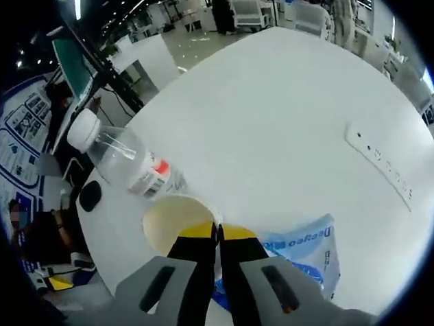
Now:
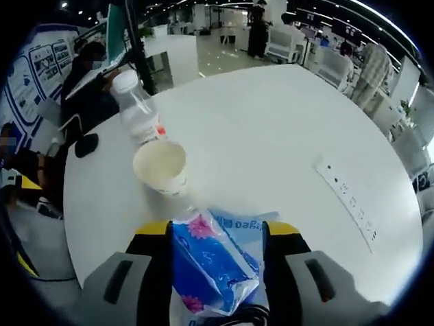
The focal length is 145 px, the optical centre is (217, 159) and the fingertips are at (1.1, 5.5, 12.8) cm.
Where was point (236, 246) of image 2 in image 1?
[296, 266]
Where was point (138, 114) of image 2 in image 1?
[123, 163]
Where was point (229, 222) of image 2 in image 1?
[281, 244]
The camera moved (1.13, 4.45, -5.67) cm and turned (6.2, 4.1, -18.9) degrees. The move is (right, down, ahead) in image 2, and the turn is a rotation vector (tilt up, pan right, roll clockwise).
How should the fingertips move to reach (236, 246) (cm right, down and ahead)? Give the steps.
In image 1: (296, 266)
Lens distortion: too large to triangulate
Depth: about 16.6 cm
Right of the camera: about 2.5 cm
Down from the camera: about 11.5 cm
From the fingertips = (right, down, depth) - fingertips = (2.5, 11.5, 16.6) - (1.1, 5.5, 12.8) = (1.4, 6.0, 3.8) cm
Between the fingers? no
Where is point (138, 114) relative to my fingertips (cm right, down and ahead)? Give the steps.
In image 1: (123, 163)
Lens distortion: too large to triangulate
Depth: about 15.9 cm
Right of the camera: about -10.1 cm
Down from the camera: about -5.7 cm
From the fingertips = (right, down, depth) - fingertips = (-10.1, -5.7, 15.9) - (1.1, 5.5, 12.8) = (-11.2, -11.2, 3.1) cm
Between the fingers? no
